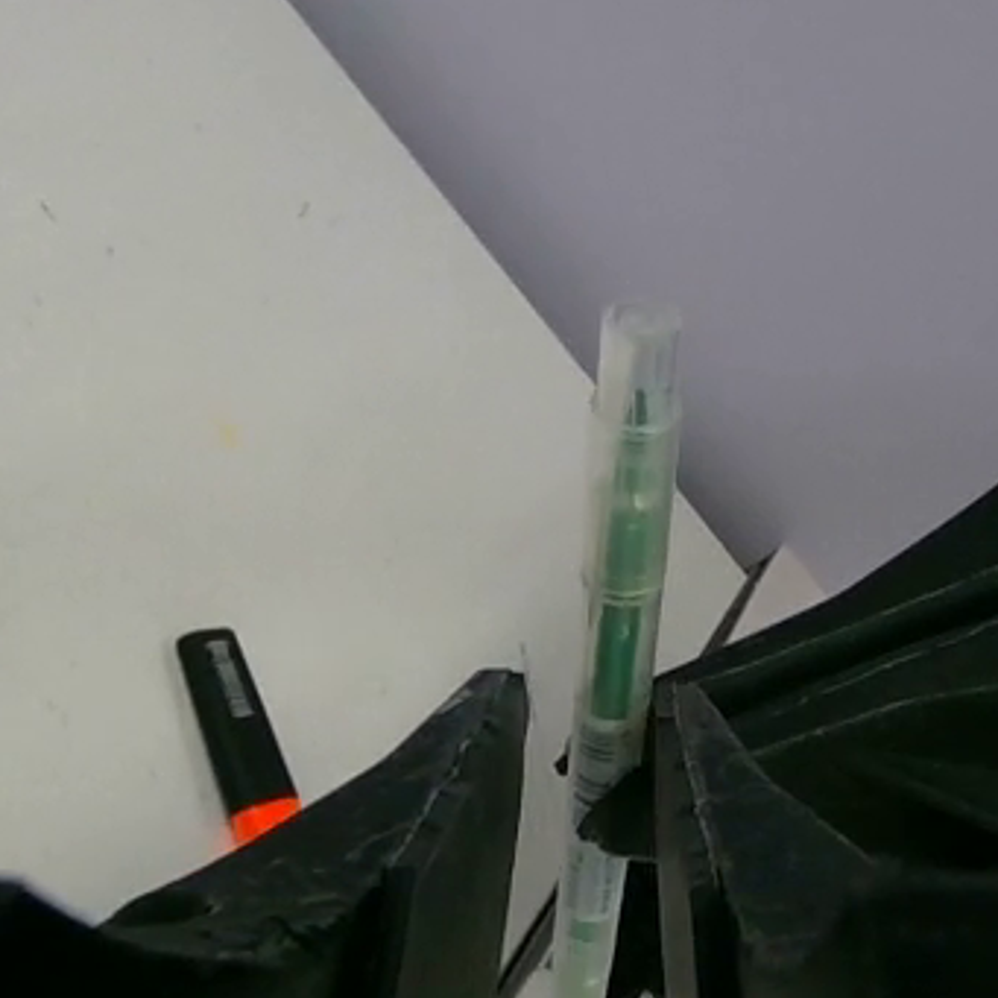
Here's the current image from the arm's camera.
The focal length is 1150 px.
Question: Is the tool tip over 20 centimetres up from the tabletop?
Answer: yes

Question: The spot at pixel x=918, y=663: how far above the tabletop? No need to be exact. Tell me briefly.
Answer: Its height is 31 centimetres.

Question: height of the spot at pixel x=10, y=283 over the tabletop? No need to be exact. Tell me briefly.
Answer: It's 0 centimetres up.

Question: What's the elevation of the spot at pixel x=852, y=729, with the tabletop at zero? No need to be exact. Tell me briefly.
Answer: Its height is 30 centimetres.

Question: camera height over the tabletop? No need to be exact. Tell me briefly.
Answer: The camera is at 38 centimetres.

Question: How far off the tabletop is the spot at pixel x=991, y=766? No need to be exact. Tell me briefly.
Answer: Its height is 31 centimetres.

